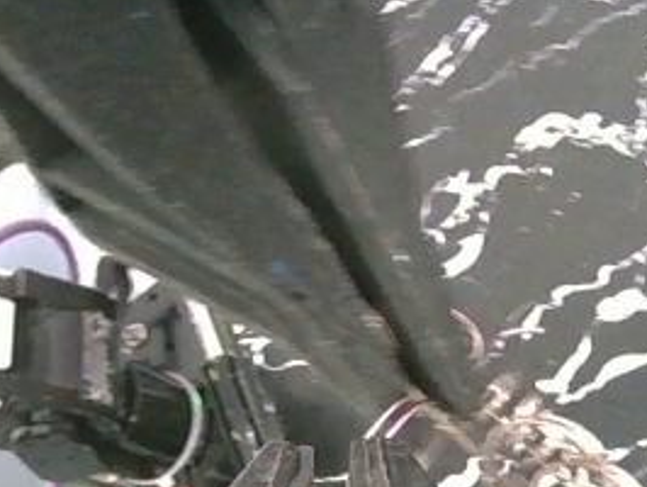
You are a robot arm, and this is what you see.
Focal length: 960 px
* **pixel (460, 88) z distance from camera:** 21.0 inches
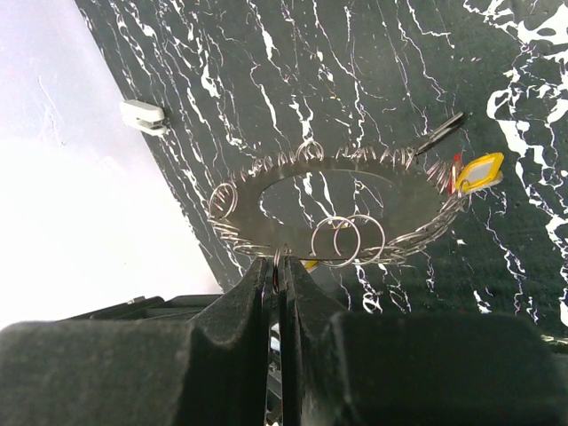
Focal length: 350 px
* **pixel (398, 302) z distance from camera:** 15.9 inches
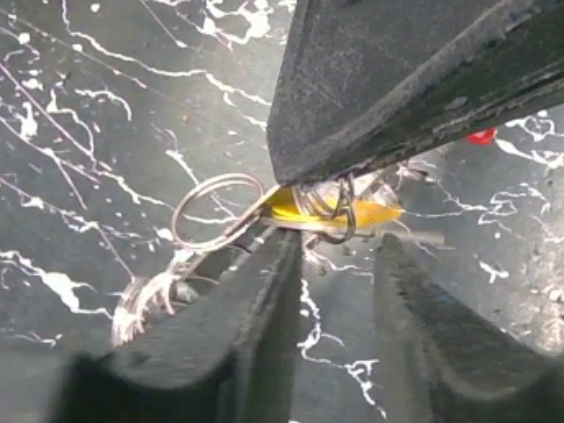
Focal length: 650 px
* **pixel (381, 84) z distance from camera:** 3.8 inches
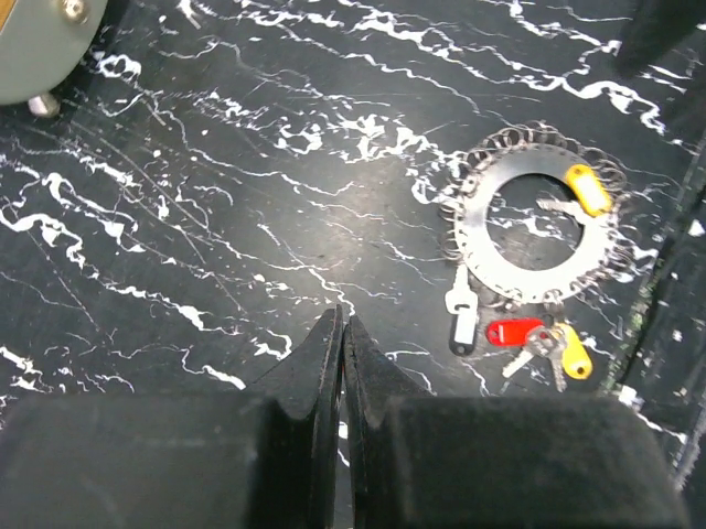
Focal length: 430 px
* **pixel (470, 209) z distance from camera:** 14.9 inches
